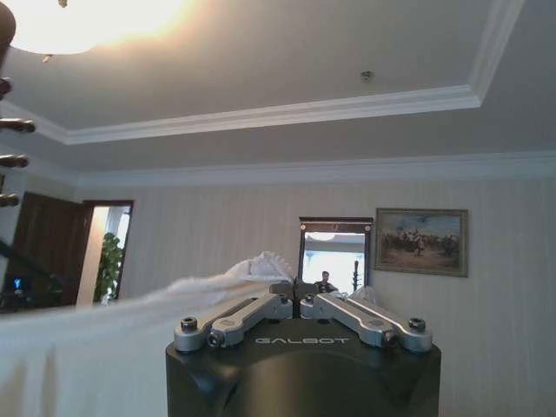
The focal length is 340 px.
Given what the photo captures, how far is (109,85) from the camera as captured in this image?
104.71 inches

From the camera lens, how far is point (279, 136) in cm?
304.5

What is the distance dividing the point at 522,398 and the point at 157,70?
3.71 m

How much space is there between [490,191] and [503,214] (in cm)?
22.3

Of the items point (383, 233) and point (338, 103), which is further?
point (383, 233)

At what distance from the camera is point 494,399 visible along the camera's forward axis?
2.69 metres

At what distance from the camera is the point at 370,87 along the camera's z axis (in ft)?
7.86

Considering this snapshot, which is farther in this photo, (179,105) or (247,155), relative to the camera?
(247,155)

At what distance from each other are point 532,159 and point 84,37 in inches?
134.90

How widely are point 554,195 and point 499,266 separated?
73.9 cm

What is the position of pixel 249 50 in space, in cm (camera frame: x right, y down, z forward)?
(-14.9, -100.1, 210.6)

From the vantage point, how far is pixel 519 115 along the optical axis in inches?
92.46

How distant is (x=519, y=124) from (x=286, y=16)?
1.90m

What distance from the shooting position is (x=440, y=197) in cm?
313.8

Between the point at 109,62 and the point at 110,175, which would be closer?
the point at 109,62

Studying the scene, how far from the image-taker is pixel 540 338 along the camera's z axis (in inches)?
104.96

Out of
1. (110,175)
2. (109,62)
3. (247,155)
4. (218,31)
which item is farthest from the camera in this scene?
(110,175)

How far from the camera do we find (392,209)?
326.6 cm

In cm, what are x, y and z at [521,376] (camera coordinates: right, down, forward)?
(195.6, 130.2, 266.1)

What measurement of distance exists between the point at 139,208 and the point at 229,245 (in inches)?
56.84

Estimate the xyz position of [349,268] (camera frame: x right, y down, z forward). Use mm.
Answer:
(728, 550, 3265)

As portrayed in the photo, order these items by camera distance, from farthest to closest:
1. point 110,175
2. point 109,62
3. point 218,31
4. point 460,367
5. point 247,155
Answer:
point 110,175 → point 247,155 → point 460,367 → point 109,62 → point 218,31

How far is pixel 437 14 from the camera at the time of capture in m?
1.70
